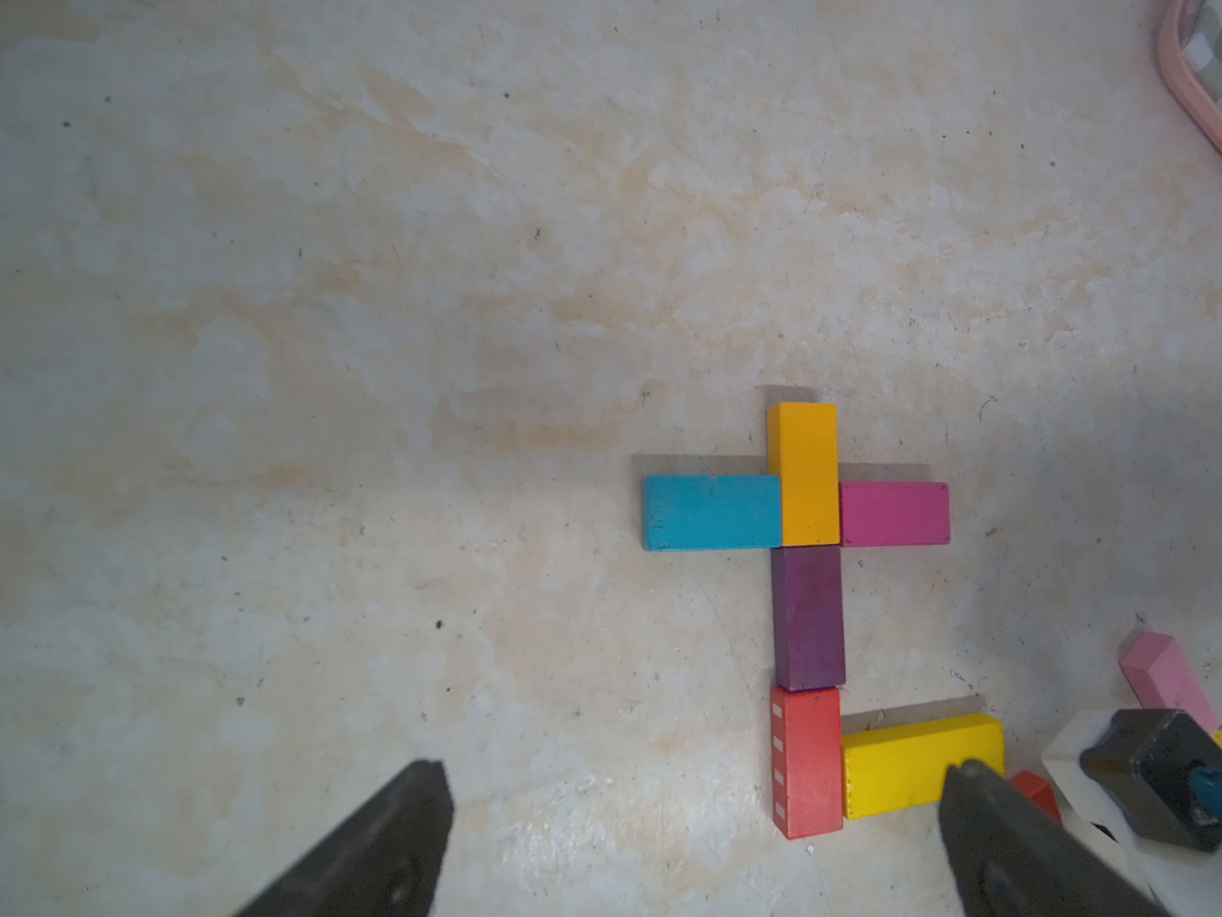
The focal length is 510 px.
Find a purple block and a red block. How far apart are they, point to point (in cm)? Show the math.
Purple block: pixel (803, 568), depth ≈ 22.6 cm
Red block: pixel (803, 711), depth ≈ 22.1 cm
Offset in the image plane ≈ 5.7 cm
Depth offset = 22.6 - 22.1 = 0.5 cm
Total distance = sqrt(offset in the image plane^2 + depth offset^2) = sqrt(5.7^2 + 0.5^2) = 5.7 cm
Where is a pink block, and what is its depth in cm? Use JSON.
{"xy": [894, 513], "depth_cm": 23.9}
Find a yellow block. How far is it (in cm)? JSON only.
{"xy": [900, 759], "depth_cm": 23.3}
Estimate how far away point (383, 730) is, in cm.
19.0
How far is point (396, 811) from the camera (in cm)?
7.8
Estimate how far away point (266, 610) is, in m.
0.182
